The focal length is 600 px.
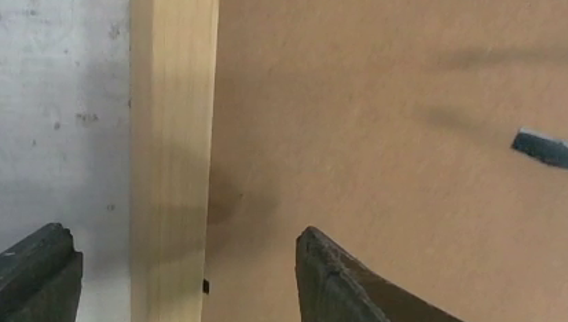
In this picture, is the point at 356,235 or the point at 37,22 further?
the point at 356,235

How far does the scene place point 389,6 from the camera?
0.17 meters

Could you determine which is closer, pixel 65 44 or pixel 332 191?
pixel 65 44

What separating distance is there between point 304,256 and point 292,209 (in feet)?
0.14

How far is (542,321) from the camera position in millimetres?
273

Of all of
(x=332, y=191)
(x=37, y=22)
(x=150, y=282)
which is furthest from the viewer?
(x=332, y=191)

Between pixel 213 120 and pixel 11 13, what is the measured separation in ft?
0.18

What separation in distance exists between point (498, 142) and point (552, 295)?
97 mm

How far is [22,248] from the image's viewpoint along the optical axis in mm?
115

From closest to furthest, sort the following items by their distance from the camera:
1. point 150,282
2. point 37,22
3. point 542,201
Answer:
point 37,22 < point 150,282 < point 542,201

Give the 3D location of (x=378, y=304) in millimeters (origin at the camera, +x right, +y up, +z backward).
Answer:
(14, -22, -94)

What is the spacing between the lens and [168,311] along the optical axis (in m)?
0.16

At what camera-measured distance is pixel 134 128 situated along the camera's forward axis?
14.2 cm

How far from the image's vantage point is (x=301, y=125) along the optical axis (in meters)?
0.17

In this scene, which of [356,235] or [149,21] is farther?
[356,235]

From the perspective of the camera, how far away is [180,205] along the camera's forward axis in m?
0.15

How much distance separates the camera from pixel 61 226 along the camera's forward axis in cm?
13.0

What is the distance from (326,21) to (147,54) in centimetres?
4.9

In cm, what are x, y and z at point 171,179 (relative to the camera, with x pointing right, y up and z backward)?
(-2.8, -0.5, -14.5)

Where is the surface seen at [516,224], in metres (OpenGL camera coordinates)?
(0.085, -0.024, -0.234)

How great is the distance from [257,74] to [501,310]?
16.0 centimetres

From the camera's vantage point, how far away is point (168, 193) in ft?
0.48
